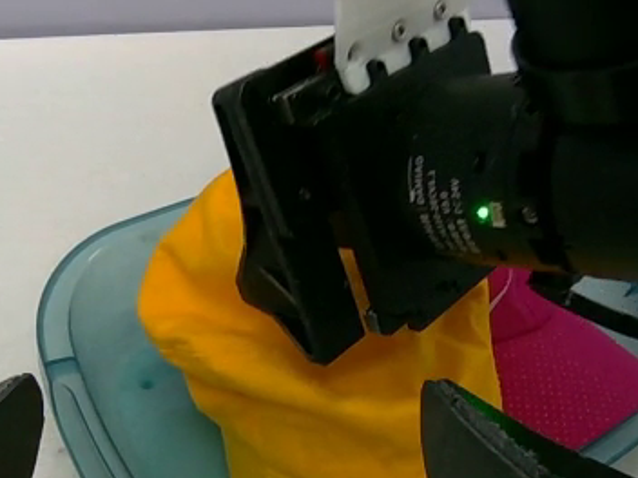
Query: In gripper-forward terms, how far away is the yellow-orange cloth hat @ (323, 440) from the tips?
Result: Roughly 0.062 metres
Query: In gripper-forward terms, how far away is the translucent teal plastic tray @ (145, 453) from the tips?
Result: Roughly 0.115 metres
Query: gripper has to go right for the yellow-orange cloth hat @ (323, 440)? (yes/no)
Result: Yes
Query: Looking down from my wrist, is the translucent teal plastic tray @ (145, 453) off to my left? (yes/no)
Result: Yes
